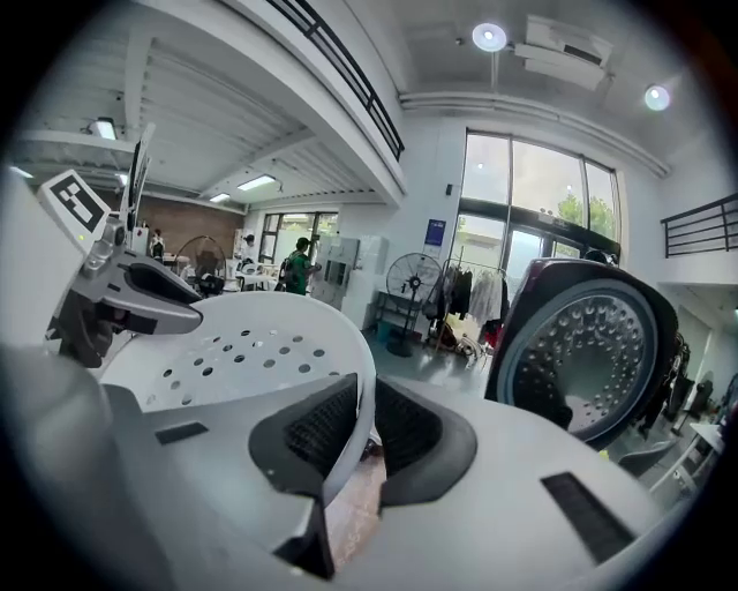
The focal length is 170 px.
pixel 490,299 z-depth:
224.8 centimetres
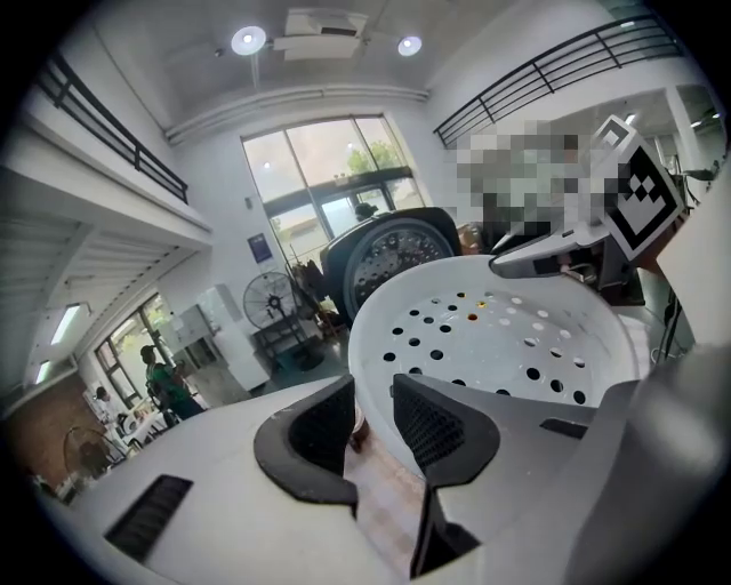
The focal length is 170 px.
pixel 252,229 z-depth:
249.2 centimetres
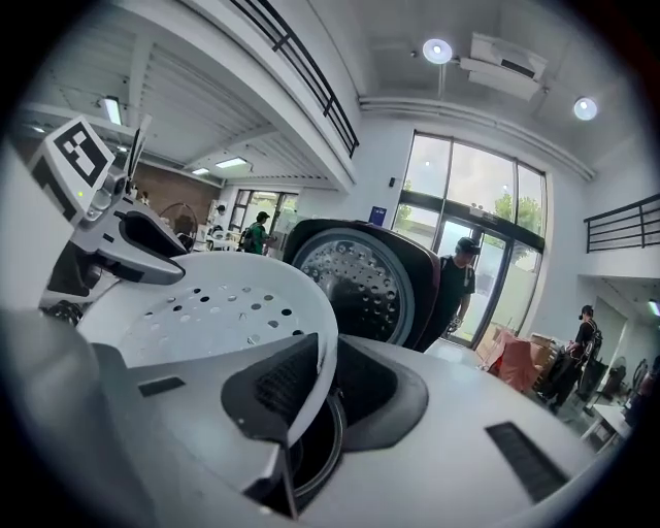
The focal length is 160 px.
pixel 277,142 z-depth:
227.5 centimetres
